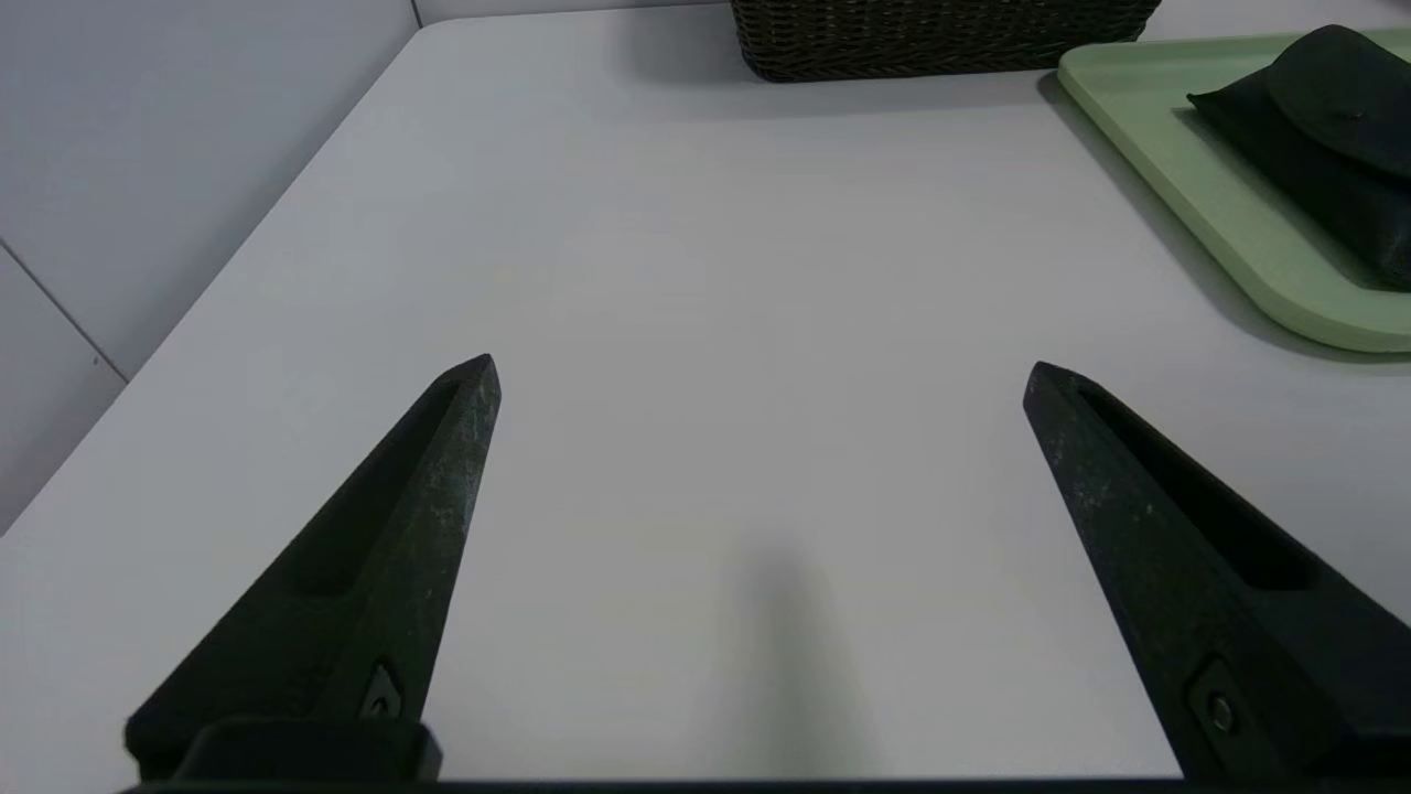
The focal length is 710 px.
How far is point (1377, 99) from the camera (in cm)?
30.0
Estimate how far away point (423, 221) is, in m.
0.342
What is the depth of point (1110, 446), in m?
0.098
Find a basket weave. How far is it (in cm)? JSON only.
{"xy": [810, 40], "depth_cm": 41.0}
